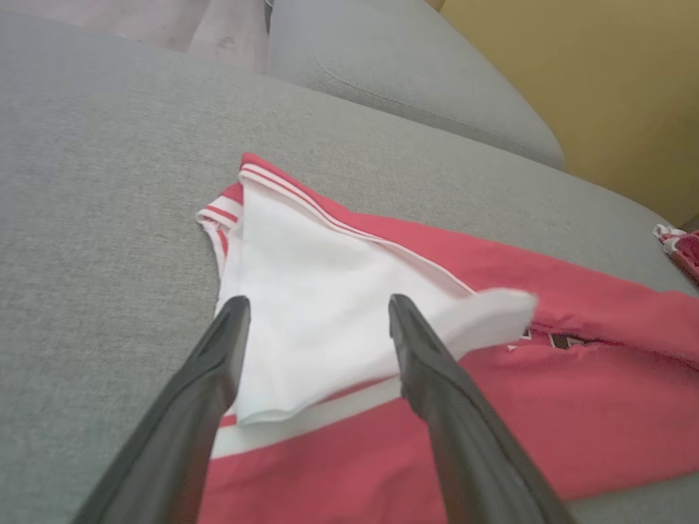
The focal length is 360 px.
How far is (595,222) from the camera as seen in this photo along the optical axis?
0.399m

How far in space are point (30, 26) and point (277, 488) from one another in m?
0.394

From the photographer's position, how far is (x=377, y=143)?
0.323 m

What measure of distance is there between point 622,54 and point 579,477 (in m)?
0.864

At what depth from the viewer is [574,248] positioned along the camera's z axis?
1.074 feet

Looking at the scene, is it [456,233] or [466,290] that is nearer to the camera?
[466,290]

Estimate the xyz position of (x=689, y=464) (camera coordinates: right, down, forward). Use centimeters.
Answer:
(20.4, 12.2, 21.3)

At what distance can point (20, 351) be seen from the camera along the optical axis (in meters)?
0.118

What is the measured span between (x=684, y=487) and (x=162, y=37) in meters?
1.539

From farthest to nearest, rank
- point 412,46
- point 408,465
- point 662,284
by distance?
1. point 412,46
2. point 662,284
3. point 408,465

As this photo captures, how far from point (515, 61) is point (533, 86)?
129 mm

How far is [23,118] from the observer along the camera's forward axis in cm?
18.8

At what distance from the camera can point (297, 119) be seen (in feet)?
0.979

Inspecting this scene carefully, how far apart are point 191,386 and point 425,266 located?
0.521 feet

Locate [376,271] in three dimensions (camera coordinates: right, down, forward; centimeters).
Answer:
(1.4, 0.5, 19.6)

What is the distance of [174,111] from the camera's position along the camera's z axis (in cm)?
24.2

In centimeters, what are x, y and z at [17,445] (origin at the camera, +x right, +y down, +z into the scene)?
(-11.1, 6.2, 10.3)

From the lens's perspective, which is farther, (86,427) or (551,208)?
(551,208)

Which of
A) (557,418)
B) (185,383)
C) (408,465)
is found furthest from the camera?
(557,418)

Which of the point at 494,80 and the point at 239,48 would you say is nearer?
the point at 494,80

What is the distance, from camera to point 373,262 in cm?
19.8

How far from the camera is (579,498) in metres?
0.179

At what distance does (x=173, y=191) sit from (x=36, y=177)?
0.066m
